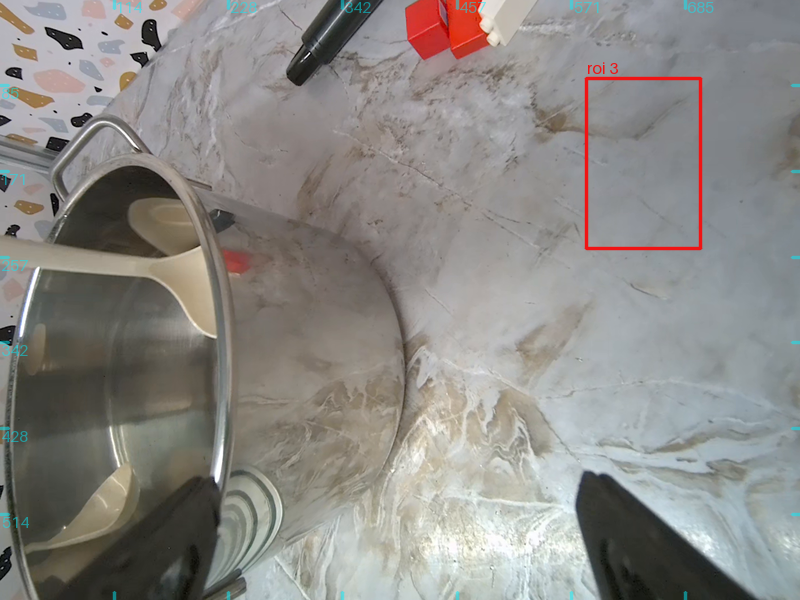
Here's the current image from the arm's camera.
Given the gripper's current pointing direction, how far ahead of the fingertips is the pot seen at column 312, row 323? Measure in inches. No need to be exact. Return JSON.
{"value_in": 5}
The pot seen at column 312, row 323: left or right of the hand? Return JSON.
{"value": "left"}
